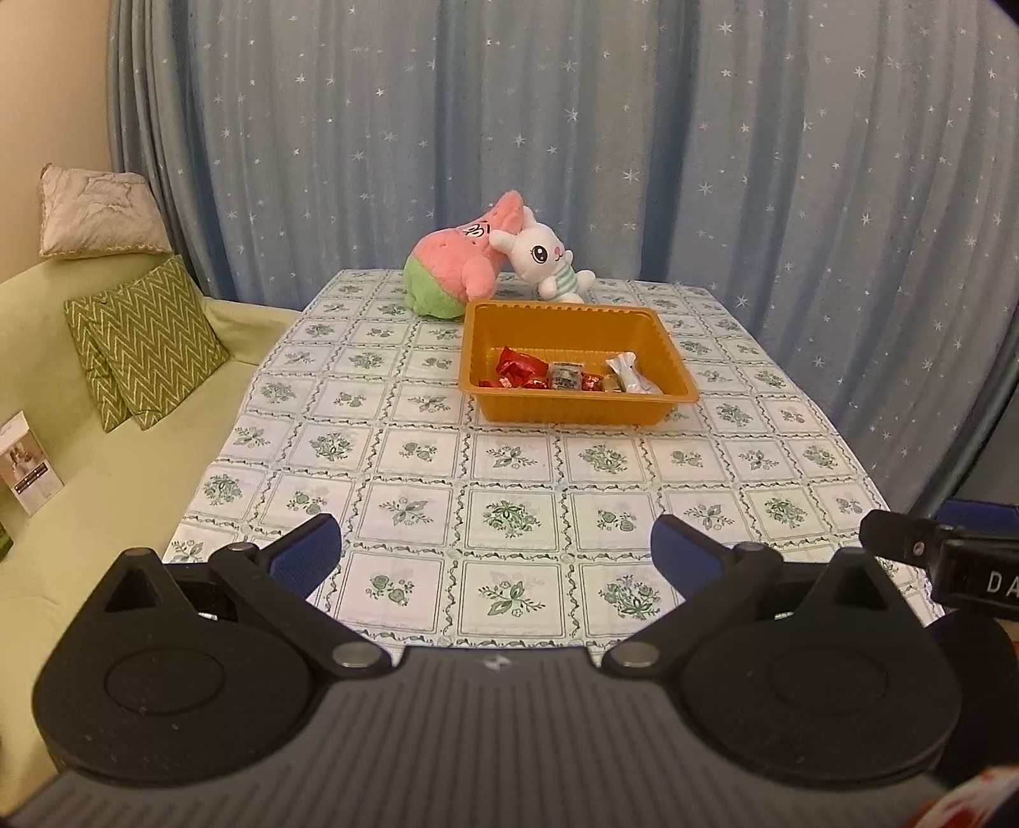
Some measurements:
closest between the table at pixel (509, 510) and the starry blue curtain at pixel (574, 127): The table.
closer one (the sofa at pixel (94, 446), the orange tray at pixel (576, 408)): The orange tray.
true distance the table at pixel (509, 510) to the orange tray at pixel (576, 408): 5.9 inches.
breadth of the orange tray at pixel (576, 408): 10.9 inches.
